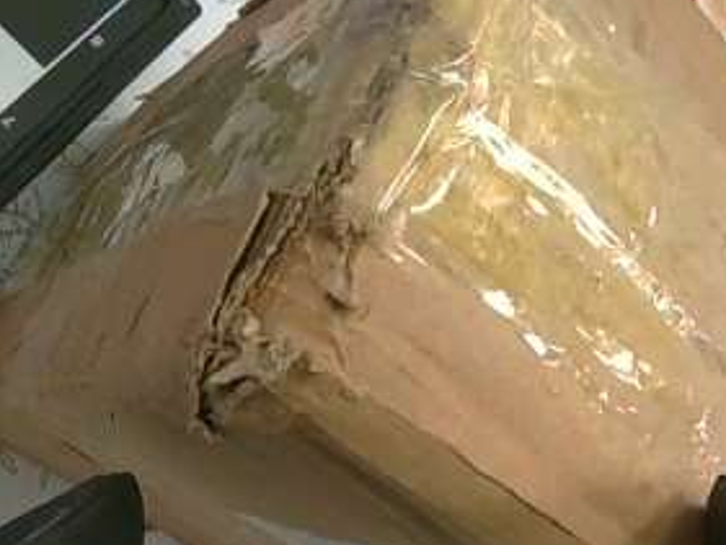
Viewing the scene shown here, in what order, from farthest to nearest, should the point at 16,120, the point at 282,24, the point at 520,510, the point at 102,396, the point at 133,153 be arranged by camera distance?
1. the point at 16,120
2. the point at 133,153
3. the point at 282,24
4. the point at 102,396
5. the point at 520,510

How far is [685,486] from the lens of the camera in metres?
0.138

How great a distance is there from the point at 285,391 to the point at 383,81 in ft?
0.129

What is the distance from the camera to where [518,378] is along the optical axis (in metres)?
0.121

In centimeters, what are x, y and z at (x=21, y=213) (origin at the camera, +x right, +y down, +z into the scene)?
(-8.9, -1.5, 27.4)

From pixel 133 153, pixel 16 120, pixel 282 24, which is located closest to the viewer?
pixel 282 24

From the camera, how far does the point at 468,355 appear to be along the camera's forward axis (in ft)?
0.384

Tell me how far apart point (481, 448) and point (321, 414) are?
2.1cm

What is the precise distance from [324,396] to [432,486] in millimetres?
18

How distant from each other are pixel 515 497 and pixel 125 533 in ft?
0.190

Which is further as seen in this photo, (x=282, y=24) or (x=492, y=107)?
(x=282, y=24)

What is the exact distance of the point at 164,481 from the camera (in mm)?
180

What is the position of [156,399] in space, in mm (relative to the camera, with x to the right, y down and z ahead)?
(-25, 15, 123)

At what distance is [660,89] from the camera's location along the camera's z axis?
0.151 m

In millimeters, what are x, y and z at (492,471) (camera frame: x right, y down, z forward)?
(15, 23, 116)

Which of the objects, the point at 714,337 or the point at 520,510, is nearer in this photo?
the point at 520,510

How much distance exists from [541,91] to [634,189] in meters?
0.021

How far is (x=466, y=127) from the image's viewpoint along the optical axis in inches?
4.88

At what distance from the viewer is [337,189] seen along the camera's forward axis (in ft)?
0.368

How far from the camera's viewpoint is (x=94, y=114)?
0.898 feet

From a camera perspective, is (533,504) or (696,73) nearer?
(533,504)

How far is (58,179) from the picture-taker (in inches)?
11.14
